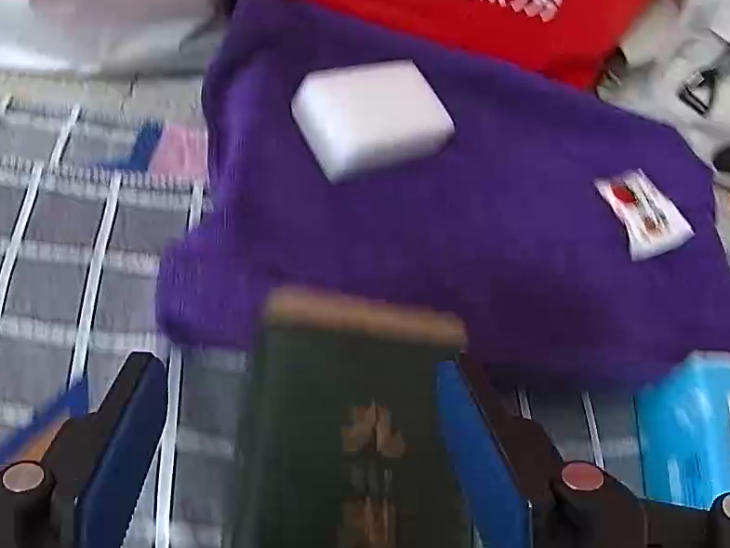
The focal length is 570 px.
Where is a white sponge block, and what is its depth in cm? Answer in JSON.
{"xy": [373, 118], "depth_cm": 29.8}
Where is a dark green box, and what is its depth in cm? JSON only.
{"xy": [359, 476], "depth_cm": 16.7}
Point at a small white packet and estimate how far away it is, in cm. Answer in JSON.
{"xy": [643, 216], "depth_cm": 34.9}
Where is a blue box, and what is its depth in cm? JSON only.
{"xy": [717, 439], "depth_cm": 20.7}
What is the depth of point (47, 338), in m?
0.229
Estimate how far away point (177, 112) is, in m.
0.317
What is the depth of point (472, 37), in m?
0.353
